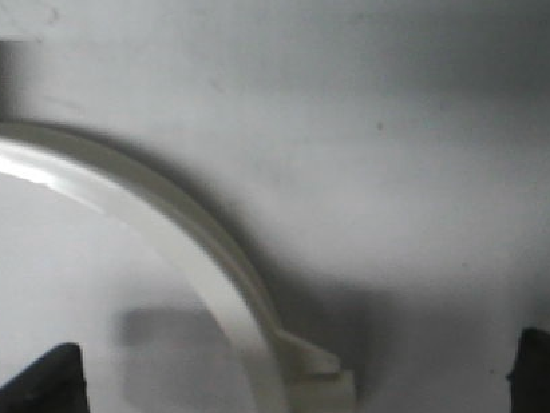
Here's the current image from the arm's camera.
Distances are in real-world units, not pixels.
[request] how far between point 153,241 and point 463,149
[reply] 6.4 cm
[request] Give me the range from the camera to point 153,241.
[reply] 11.6 cm
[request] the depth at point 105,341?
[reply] 14.2 cm
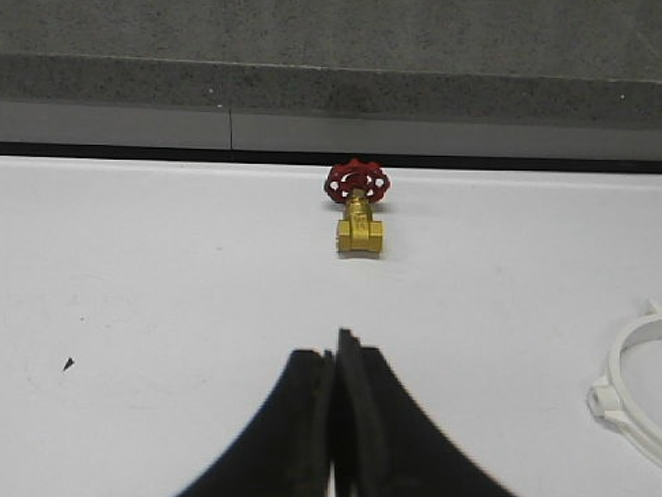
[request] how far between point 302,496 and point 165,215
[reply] 48.4 cm
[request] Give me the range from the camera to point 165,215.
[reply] 53.7 cm
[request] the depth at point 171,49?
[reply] 54.2 cm
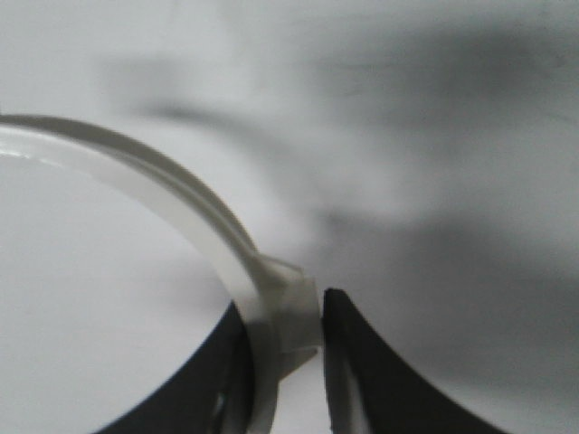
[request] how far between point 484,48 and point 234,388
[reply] 12.3 cm
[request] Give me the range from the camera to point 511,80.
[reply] 13.9 cm
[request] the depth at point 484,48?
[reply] 13.8 cm
